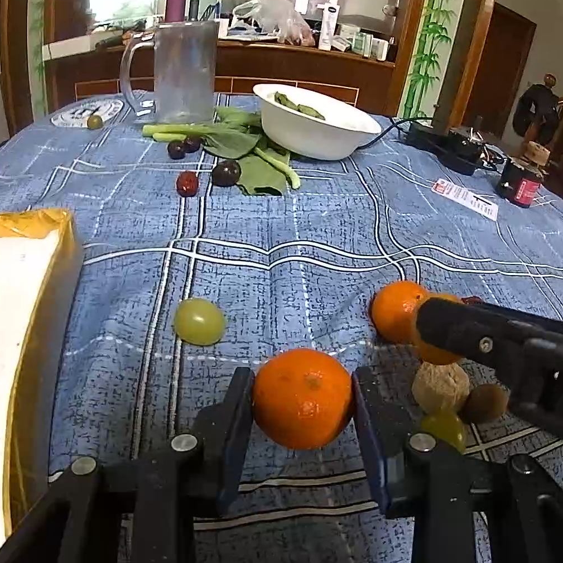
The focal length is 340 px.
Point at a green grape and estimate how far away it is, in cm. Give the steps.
Location: (200, 322)
Edges: (174, 313), (225, 330)
Span in the image = √((225 - 174)² + (330 - 313)²) = 54 px
True span ≈ 2.7 cm
Depth = focal length × true span / span in the image = 340 × 2.7 / 54 = 17.0 cm
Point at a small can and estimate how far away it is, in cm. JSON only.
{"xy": [520, 183], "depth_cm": 38.0}
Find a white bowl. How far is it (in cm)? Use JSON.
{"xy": [317, 126], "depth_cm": 31.1}
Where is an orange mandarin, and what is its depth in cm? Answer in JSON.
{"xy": [303, 398], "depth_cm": 10.2}
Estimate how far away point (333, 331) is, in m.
0.187
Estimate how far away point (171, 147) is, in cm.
32.4
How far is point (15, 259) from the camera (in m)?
0.176
